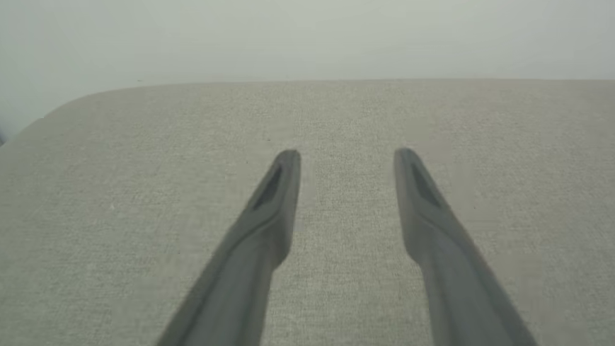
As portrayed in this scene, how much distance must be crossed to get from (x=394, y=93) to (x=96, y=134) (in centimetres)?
34.1

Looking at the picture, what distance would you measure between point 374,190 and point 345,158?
50mm

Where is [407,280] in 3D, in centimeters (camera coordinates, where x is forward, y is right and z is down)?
(22.1, 6.3, 6.7)

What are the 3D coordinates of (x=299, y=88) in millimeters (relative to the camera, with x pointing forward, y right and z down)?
(469, -11, -114)

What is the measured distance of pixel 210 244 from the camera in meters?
0.258

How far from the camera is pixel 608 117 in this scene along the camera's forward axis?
13.41 inches

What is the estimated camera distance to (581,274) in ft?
0.686

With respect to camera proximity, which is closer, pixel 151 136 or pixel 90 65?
pixel 151 136

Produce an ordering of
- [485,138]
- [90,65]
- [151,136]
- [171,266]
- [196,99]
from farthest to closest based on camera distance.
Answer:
[90,65]
[196,99]
[151,136]
[485,138]
[171,266]

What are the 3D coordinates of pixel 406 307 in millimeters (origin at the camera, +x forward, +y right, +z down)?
(208, 58, 79)

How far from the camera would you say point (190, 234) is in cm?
26.7

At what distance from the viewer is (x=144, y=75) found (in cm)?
69.5

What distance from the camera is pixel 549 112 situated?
14.15 inches

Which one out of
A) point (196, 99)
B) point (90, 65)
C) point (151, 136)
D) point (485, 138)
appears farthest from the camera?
point (90, 65)

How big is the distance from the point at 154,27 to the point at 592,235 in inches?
27.25

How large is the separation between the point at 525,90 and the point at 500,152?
0.170m

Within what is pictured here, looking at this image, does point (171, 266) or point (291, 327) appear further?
point (171, 266)

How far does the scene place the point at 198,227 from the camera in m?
0.271

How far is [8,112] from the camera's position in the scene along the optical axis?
2.583 feet

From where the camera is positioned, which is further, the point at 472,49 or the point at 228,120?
the point at 472,49

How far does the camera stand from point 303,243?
25.0 centimetres

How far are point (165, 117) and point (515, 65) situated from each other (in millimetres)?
608

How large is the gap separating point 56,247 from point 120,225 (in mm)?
42
